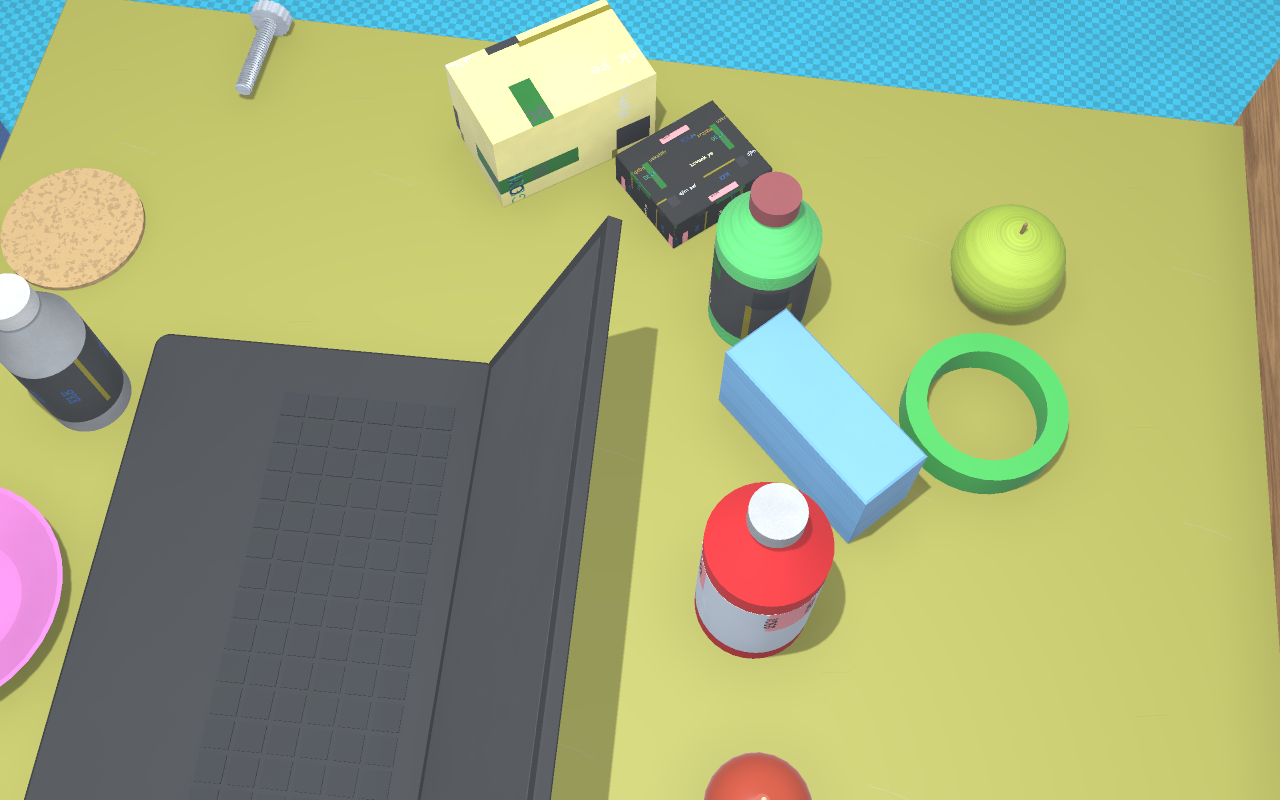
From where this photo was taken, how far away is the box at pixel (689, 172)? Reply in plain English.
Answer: The scene depth at the box at pixel (689, 172) is 88.6 cm.
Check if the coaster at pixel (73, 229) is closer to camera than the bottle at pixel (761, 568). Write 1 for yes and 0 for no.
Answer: 0
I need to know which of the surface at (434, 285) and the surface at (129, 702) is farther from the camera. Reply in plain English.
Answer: Of the pair the surface at (434, 285) and the surface at (129, 702), the one farther out is the surface at (434, 285).
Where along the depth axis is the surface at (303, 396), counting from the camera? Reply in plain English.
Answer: The camera's distance to the surface at (303, 396) comes out to 83.2 cm.
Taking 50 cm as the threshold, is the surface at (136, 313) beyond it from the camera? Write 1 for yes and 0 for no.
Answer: 1
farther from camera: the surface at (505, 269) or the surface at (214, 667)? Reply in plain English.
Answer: Of the surface at (505, 269) and the surface at (214, 667), the more distant from the viewpoint is the surface at (505, 269).
